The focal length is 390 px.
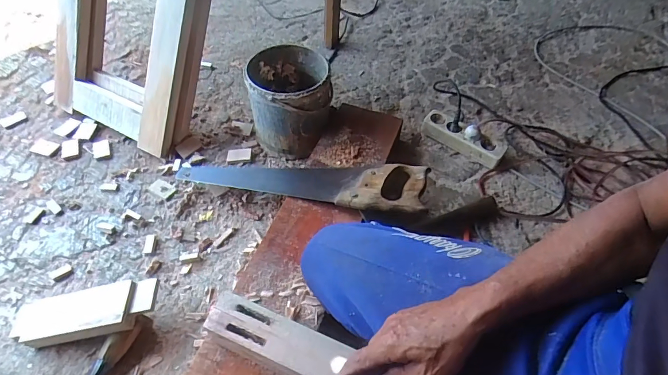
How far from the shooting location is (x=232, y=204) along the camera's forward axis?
2.706 feet

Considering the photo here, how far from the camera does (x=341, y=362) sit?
50.9 centimetres

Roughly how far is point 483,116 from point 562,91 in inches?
10.65

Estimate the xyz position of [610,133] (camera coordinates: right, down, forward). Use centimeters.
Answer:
(70.1, -13.6, 99.9)

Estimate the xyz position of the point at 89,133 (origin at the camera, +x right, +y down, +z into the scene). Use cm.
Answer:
(-57.9, -12.8, 93.2)

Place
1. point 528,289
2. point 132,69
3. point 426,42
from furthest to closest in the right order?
1. point 426,42
2. point 132,69
3. point 528,289

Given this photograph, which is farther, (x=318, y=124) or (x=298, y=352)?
(x=318, y=124)

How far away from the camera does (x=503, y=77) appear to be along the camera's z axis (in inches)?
45.29

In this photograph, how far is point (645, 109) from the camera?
104.8cm

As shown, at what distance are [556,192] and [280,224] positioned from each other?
2.022ft

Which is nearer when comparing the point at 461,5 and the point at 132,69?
the point at 132,69

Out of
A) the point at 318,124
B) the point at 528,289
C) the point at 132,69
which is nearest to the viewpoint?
the point at 528,289

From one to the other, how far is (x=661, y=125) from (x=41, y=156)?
4.959ft

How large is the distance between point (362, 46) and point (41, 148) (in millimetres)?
876

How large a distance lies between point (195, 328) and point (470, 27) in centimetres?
119.6

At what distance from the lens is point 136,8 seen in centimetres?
126.7

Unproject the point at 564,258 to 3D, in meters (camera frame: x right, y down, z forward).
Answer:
(0.227, 0.070, 0.387)

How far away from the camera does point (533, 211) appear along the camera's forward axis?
852 millimetres

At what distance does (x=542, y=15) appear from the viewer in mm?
1383

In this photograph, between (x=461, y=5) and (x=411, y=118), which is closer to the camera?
(x=411, y=118)

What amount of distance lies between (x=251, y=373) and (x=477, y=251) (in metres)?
0.360

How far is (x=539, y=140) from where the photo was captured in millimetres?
947

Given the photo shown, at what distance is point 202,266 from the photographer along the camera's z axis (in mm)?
745
